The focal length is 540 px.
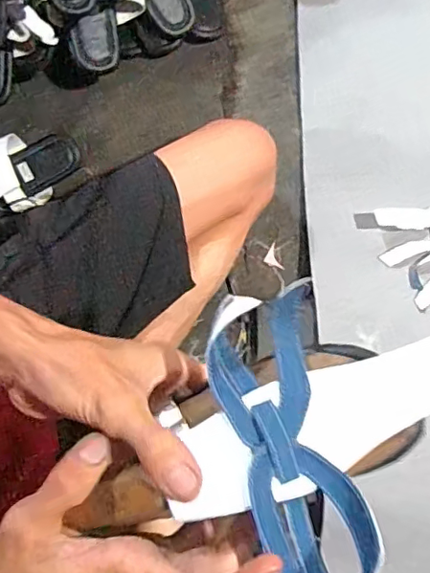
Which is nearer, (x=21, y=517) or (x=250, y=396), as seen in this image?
(x=21, y=517)

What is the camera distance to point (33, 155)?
27.44 inches

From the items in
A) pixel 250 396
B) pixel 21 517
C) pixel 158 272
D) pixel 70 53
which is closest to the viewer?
pixel 21 517

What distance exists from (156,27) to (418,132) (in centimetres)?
39.0

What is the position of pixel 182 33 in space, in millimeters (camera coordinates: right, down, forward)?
(-44, -348, 721)

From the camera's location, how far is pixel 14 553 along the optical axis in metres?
0.290

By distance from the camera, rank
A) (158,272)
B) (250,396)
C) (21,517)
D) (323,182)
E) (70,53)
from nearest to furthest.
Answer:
(21,517), (250,396), (158,272), (70,53), (323,182)

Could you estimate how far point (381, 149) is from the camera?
75.3cm

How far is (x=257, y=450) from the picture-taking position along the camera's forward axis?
0.312 meters

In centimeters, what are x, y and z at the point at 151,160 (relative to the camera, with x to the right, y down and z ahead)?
(-7.2, -14.6, 61.3)

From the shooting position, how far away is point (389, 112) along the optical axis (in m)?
0.763

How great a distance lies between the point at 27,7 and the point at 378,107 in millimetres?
481

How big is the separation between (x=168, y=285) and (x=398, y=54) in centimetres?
49.5

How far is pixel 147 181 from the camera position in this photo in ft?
2.011

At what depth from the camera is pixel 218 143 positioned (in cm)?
61.8

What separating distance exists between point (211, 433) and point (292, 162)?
53.1 cm

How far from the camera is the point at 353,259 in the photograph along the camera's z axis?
729 millimetres

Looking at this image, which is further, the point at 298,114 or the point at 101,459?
the point at 298,114

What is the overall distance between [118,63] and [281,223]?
30.5cm

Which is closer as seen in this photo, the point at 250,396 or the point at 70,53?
the point at 250,396

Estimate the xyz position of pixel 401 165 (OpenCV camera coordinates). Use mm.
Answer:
(259, -169, 750)

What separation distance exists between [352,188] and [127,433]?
0.552 m

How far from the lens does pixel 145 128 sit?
764 millimetres
